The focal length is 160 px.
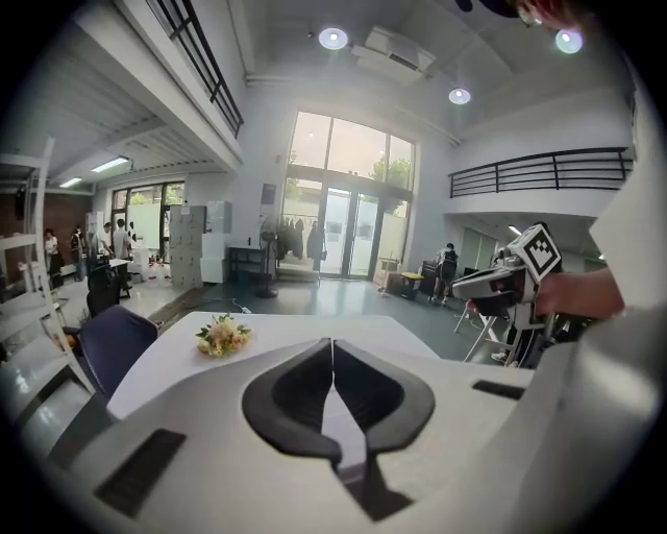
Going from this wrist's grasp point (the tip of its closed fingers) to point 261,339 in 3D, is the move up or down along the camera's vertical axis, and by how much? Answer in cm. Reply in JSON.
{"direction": "down", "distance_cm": 26.5}

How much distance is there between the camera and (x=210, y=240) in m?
2.711

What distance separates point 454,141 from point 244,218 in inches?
270.80

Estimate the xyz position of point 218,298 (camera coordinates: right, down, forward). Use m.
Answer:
(-1.957, 0.601, 2.331)

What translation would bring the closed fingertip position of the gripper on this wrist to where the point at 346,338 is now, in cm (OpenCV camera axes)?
(6.0, 29.1, 57.2)

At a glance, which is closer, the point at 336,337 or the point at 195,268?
the point at 336,337

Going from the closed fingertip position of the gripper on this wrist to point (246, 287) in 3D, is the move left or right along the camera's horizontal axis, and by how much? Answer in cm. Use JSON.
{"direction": "left", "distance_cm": 175.7}

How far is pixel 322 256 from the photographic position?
3.763 m

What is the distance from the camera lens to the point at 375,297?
3.320 metres

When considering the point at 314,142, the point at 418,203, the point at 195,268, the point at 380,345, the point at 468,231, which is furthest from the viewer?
the point at 468,231

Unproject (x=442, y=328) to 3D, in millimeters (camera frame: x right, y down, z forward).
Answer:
(1853, 1074, 2205)

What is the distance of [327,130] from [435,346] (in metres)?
5.206

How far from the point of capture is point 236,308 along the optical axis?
83.75 inches

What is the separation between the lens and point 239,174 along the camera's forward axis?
9.748 feet

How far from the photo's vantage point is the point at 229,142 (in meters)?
2.072

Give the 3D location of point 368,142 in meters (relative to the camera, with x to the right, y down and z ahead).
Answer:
(1.048, -3.493, 3.774)

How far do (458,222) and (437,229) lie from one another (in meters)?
1.150

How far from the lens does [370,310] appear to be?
270.9 centimetres

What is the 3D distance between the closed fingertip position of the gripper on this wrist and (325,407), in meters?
0.424

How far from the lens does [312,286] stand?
11.775ft

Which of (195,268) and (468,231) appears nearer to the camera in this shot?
(195,268)

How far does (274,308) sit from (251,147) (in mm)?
3567

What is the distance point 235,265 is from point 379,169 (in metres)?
4.568

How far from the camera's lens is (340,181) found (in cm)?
381.0

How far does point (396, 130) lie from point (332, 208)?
319.5cm

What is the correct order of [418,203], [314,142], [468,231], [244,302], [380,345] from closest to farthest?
1. [380,345]
2. [244,302]
3. [314,142]
4. [418,203]
5. [468,231]
